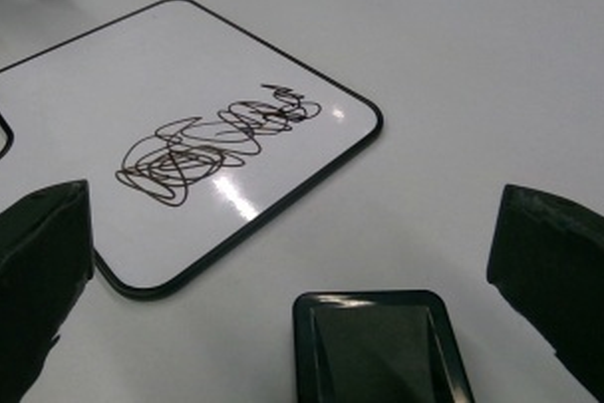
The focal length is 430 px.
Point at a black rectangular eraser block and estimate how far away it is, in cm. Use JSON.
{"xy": [382, 348], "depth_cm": 12.9}
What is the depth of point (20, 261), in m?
0.064
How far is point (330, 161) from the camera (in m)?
0.213
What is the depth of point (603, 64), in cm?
25.7
